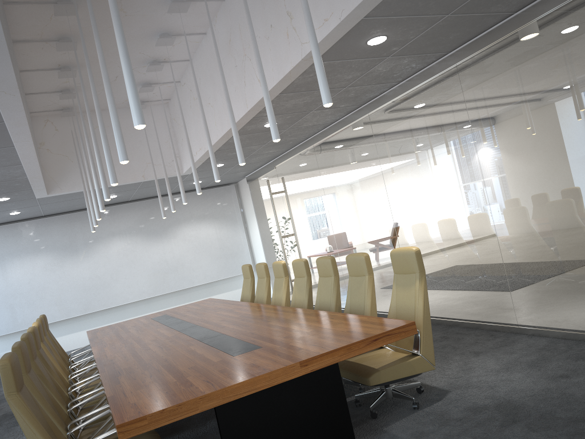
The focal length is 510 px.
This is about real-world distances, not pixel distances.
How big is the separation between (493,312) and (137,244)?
9.21 metres

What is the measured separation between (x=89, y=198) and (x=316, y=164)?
13.6ft

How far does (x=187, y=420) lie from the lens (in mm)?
5675

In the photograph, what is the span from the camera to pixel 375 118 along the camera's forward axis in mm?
7869

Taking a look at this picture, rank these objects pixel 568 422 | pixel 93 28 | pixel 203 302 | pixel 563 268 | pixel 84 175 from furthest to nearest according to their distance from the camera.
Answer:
pixel 203 302, pixel 84 175, pixel 563 268, pixel 93 28, pixel 568 422

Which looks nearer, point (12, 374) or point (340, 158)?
point (12, 374)

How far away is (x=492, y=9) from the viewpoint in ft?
16.4

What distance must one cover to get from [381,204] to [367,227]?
66cm

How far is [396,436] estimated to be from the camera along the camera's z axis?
13.4ft

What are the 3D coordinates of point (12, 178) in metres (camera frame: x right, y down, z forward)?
(-4.18, -0.61, 7.55)

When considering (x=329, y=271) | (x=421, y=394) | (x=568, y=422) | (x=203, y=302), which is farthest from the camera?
(x=203, y=302)

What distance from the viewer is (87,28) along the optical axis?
662 cm

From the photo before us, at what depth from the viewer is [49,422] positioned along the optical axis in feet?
12.6

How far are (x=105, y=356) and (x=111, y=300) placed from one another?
7.23 metres

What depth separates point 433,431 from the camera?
4.04 meters

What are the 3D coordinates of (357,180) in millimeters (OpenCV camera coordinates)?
(1109, -659, 8662)

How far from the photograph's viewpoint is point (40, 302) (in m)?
11.9

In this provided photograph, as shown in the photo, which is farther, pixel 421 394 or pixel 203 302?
pixel 203 302

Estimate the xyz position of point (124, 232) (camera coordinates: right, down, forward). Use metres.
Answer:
(-4.25, 0.34, 12.83)

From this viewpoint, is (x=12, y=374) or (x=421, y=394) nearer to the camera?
(x=12, y=374)

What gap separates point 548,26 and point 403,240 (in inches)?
145

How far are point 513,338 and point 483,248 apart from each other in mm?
1119

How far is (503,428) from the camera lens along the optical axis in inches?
151
